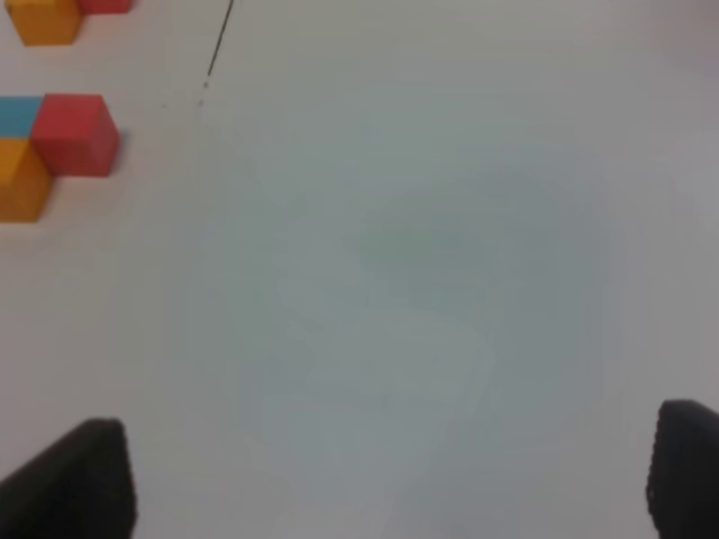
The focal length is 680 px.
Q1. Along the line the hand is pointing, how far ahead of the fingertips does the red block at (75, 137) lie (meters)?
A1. Around 0.33 m.

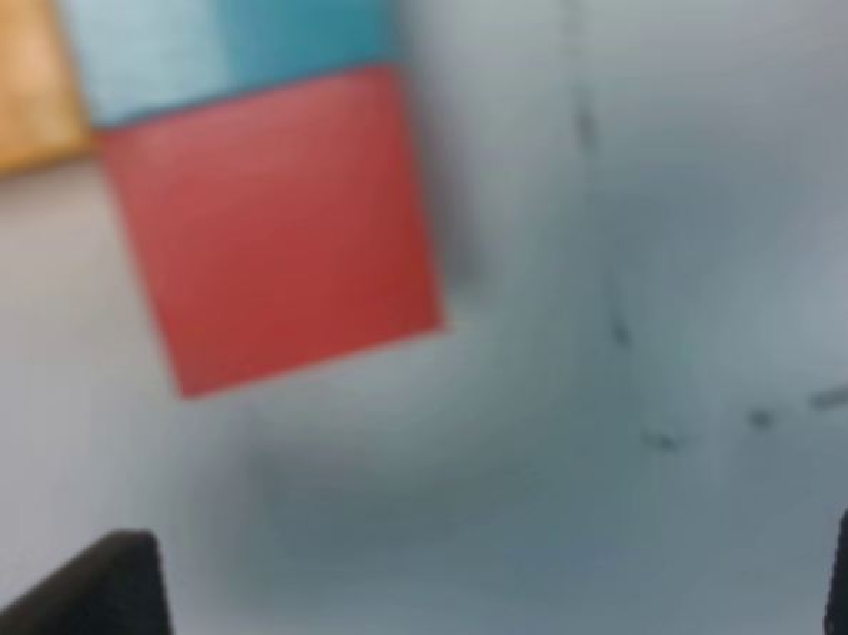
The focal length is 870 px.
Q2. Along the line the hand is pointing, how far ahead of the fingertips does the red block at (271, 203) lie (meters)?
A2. Around 0.03 m.

